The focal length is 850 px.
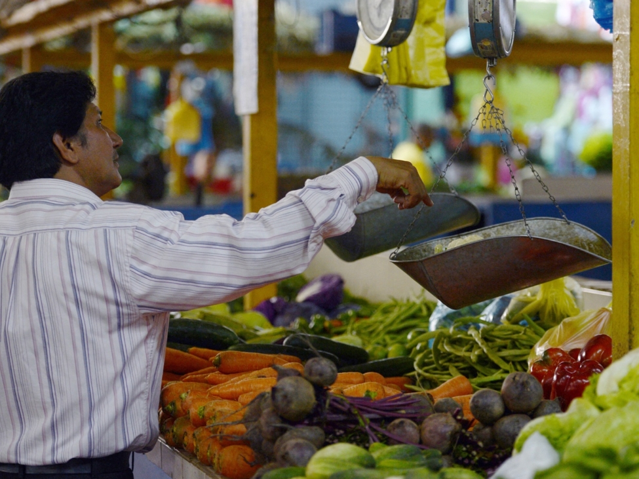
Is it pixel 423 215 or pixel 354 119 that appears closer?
pixel 423 215

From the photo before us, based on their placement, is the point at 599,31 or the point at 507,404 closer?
the point at 507,404

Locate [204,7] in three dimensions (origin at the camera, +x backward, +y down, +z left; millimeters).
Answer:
(-10068, -2733, 1349)

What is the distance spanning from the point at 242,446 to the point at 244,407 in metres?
0.11

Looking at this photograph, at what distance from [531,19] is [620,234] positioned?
1191 cm

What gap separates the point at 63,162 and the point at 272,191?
8.98 feet

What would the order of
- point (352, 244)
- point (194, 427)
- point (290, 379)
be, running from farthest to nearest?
1. point (352, 244)
2. point (194, 427)
3. point (290, 379)

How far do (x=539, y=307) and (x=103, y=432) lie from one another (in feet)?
6.46

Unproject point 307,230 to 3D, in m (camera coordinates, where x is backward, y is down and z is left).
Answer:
(-1.98, -0.02, 0.03)

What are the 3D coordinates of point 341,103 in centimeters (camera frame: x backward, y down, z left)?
(-1935, -311, -49)

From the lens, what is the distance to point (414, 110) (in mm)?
18854

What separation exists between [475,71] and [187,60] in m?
3.19

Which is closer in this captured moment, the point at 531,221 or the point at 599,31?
the point at 531,221

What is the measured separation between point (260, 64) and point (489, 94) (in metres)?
2.59

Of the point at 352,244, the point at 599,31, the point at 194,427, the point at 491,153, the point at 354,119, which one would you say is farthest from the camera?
the point at 354,119

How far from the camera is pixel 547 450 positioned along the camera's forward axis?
5.21ft

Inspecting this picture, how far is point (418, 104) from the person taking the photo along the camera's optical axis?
19.1m

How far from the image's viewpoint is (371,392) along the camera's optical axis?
2.38m

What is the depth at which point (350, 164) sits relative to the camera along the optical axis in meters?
2.08

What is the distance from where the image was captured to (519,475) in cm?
155

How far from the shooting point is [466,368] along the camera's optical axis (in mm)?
3126

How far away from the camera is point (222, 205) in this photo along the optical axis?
7.96m

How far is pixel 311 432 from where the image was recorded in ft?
6.16
